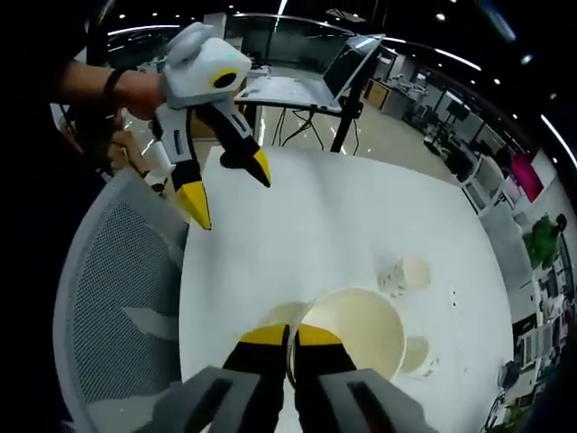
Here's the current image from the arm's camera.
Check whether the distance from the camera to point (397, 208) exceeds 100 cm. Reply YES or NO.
NO
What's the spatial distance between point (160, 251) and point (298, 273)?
23.7 cm
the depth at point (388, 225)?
41.3 cm
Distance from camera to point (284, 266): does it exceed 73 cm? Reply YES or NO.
NO
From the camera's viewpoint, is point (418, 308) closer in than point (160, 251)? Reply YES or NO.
NO
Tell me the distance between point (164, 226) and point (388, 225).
47.1 cm
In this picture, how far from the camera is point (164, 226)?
26.9 cm
